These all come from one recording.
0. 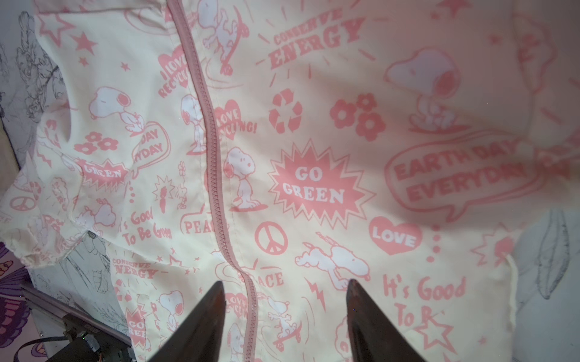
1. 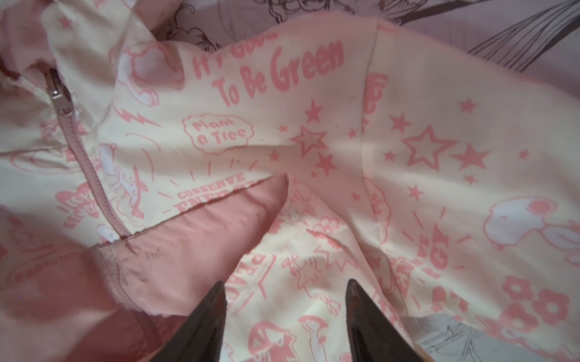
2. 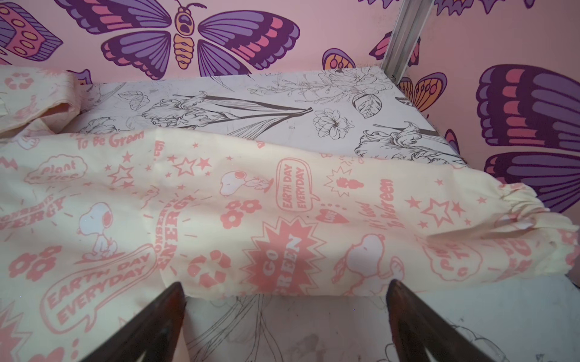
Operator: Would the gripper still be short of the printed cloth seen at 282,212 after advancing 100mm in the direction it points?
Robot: No
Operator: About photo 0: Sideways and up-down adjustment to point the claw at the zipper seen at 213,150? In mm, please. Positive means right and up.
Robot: (-68, +25)
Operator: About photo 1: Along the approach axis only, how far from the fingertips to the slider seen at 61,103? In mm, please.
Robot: 101
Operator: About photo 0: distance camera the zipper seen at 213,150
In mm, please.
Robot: 188
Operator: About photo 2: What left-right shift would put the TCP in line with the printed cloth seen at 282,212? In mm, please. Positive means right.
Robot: -4
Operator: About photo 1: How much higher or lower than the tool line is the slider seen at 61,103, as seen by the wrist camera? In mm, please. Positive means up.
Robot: +65
